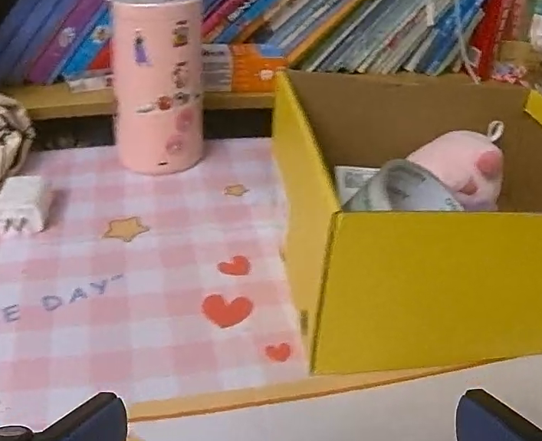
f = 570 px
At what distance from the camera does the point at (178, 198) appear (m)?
0.508 m.
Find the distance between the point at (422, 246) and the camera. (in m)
0.294 m.
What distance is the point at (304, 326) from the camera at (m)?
0.355 m.
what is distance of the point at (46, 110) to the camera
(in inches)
22.6 in.
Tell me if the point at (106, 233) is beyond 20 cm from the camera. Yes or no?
Yes.
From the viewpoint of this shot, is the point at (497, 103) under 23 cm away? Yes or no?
No.
